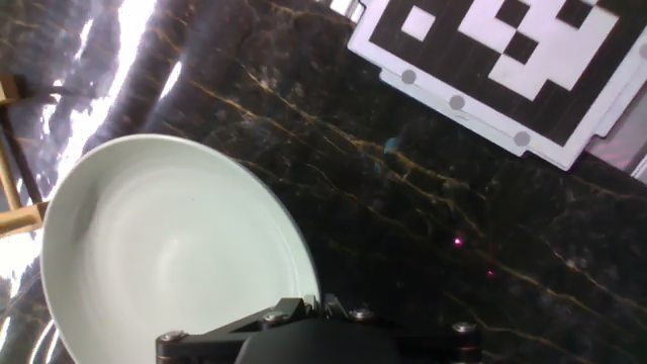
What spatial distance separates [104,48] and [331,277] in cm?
25.6

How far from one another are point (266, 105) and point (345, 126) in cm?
6.3

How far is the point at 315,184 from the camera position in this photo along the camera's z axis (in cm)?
34.9

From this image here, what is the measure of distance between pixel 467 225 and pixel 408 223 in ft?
0.137

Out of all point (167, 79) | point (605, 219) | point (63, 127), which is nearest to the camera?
point (605, 219)

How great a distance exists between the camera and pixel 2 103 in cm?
38.5

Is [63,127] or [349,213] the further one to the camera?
[63,127]

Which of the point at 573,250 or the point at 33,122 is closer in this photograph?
the point at 573,250

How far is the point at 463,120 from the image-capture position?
1.032 ft

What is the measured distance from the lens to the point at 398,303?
0.354 metres

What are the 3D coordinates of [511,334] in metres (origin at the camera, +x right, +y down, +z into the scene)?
(0.137, 0.116, 0.340)

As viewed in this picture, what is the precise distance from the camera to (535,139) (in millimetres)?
308

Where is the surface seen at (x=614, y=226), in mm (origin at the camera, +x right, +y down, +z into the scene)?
(196, 33, 312)

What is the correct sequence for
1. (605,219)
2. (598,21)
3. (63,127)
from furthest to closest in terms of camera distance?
(63,127)
(605,219)
(598,21)

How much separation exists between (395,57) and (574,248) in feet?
0.598

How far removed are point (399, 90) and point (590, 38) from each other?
123 millimetres

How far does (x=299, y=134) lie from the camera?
0.345m

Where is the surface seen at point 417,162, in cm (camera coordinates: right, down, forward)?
(6.6, -1.1, 33.1)

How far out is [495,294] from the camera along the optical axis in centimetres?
33.7

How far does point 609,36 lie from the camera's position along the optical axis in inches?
11.34

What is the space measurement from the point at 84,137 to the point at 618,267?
1.377ft

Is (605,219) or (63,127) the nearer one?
(605,219)

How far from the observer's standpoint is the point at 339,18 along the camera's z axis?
0.324 metres
